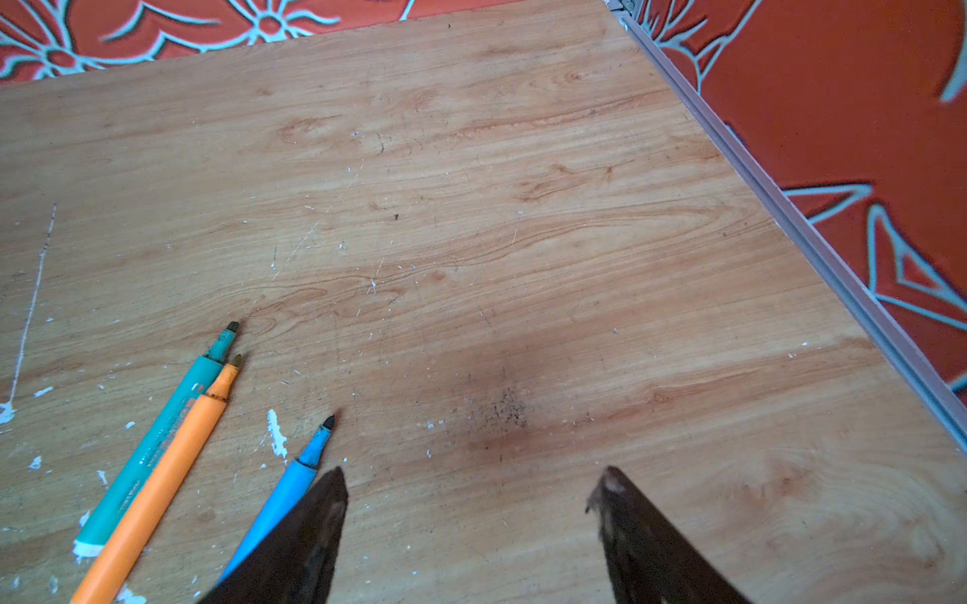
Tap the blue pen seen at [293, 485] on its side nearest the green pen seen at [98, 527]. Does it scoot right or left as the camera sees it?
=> right
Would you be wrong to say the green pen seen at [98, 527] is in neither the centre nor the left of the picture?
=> yes
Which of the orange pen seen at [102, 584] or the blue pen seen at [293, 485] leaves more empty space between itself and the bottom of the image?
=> the blue pen
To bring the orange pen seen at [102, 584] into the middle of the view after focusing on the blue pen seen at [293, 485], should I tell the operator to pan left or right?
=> left
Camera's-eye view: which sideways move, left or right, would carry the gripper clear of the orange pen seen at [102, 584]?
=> right
